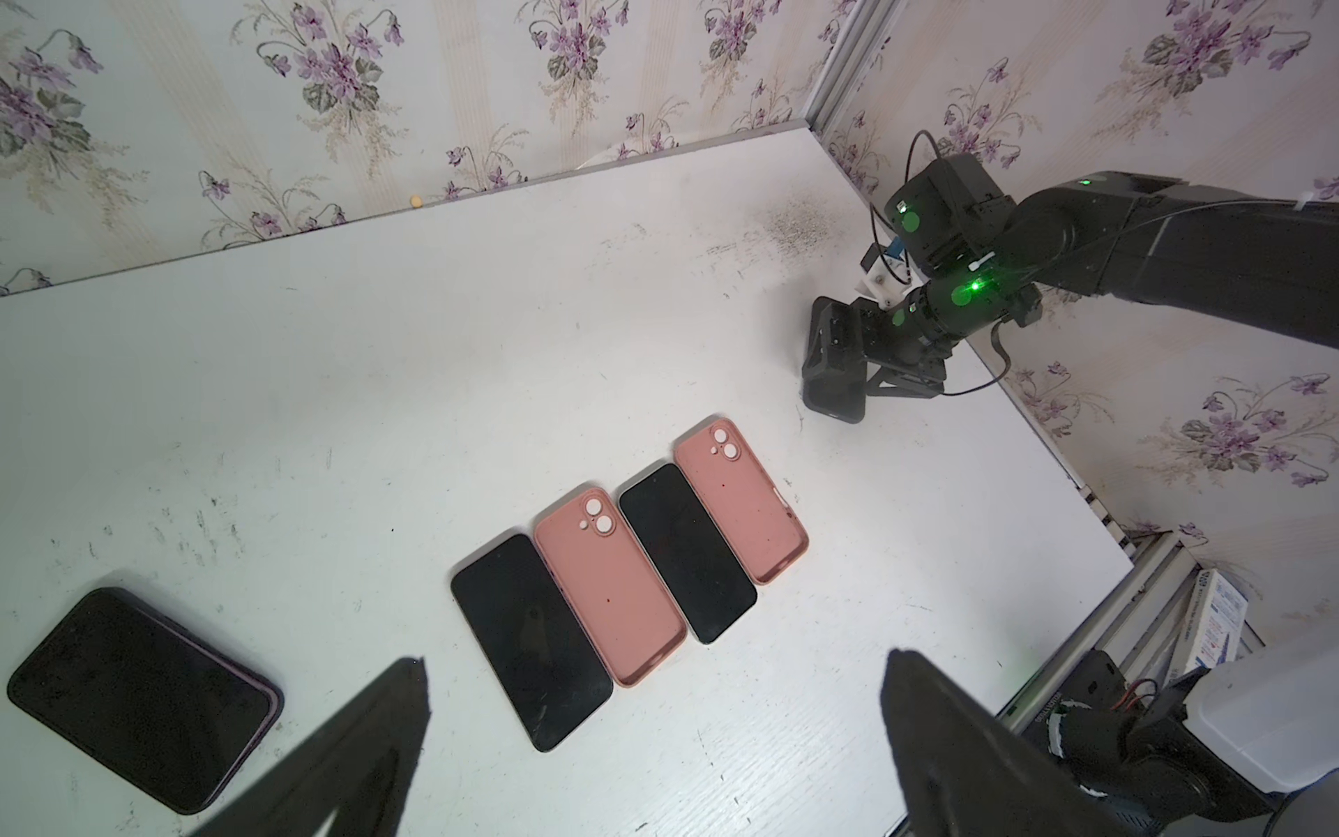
Please tell me the depth of the bare black phone at (681, 538) as seen from the camera. (in m) No need to be exact.
Answer: ~0.44 metres
To grasp the pink phone case at (597, 562), what opening width is needed? (in m) No need to be exact.
Answer: ~0.08 metres
What's the depth to the pink phone case at (597, 562)? (in m) No need to be exact.
Answer: ~0.42 metres
I'm about to grab the bare black phone at (681, 538). How wide is it? (in m) No need to be exact.
Answer: ~0.07 metres
